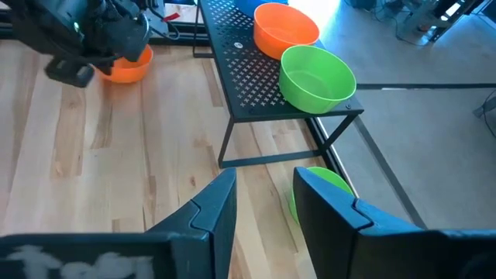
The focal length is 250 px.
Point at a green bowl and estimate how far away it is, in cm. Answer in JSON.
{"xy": [318, 81], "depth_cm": 42.4}
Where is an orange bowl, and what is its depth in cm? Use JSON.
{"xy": [287, 29], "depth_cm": 46.7}
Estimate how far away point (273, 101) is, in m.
0.38
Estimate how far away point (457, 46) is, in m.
3.27
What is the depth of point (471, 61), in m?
3.09
